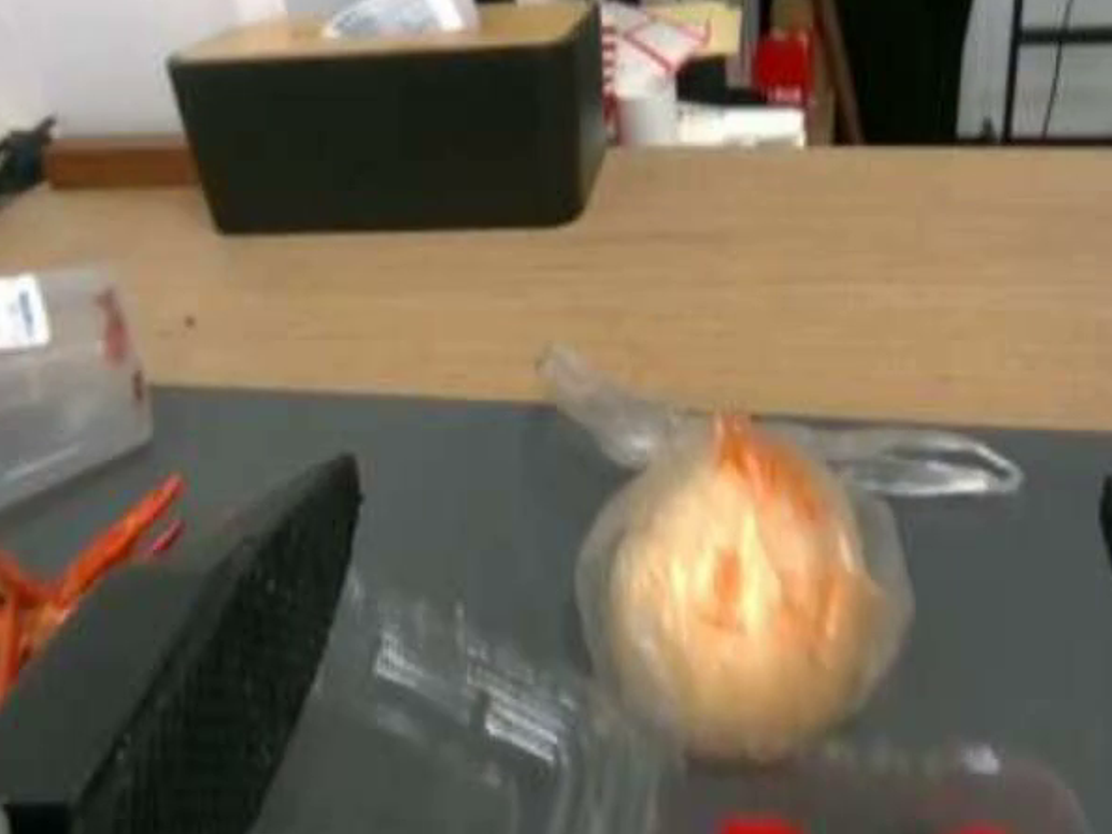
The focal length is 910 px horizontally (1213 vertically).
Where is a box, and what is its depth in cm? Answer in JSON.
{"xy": [313, 129], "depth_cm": 50.3}
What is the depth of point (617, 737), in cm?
23.9
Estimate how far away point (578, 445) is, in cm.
36.4
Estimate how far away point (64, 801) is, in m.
0.07
